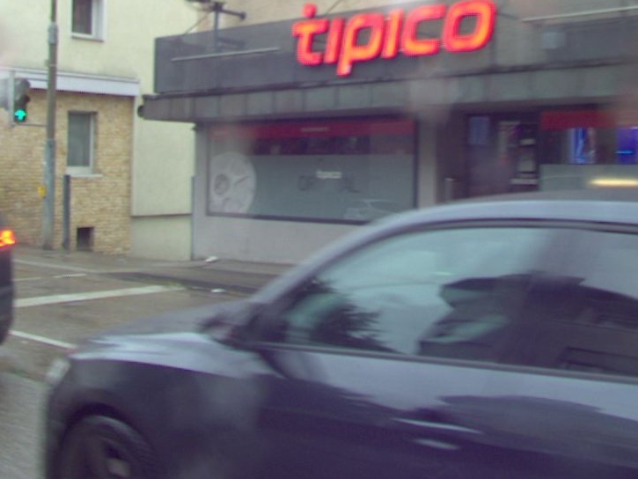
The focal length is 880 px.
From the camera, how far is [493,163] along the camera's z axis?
38.0ft

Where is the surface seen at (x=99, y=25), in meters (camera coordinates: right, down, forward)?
(-5.22, -4.94, 20.44)

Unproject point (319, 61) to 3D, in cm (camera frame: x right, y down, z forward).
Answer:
(1, -224, 1121)

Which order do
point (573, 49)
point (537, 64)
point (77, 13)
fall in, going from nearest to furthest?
1. point (573, 49)
2. point (537, 64)
3. point (77, 13)

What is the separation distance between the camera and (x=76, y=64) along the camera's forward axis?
1986 cm

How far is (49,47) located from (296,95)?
7182mm

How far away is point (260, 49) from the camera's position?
12.0m

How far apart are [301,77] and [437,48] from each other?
7.21ft

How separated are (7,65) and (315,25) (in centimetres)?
992

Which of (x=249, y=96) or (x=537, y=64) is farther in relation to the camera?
(x=249, y=96)

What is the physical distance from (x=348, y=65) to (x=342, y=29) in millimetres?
446

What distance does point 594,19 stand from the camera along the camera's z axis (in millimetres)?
9657

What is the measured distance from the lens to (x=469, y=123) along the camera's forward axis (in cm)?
1191

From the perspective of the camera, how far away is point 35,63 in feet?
62.7

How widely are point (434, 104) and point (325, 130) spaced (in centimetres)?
277

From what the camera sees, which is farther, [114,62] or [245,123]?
[114,62]

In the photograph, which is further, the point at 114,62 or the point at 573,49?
the point at 114,62

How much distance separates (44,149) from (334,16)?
7.09m

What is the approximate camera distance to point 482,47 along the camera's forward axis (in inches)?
381

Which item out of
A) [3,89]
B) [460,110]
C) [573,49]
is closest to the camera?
[573,49]

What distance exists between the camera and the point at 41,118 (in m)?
19.5

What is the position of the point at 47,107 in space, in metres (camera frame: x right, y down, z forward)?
(-6.11, -2.88, 19.50)

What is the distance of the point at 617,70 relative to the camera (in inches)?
342
